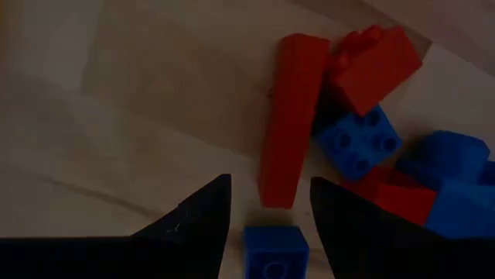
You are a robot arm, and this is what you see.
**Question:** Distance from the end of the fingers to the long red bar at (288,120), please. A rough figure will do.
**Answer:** approx. 1 inch

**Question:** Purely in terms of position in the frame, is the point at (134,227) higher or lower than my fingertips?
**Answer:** lower

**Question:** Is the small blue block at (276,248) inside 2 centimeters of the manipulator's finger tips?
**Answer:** no

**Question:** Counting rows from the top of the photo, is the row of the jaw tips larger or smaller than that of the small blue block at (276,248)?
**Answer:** smaller

